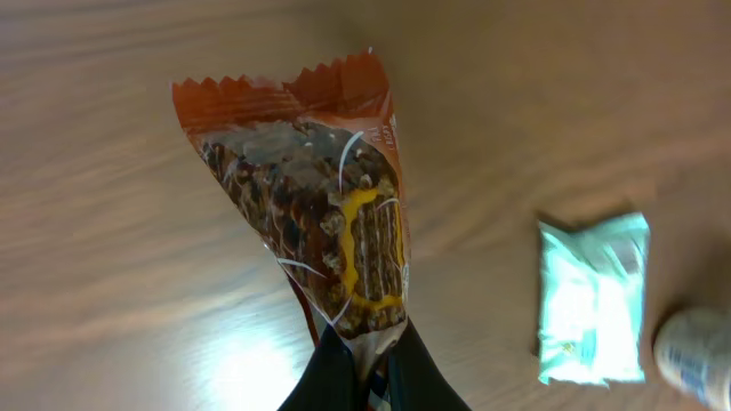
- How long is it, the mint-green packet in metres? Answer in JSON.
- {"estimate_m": 0.125}
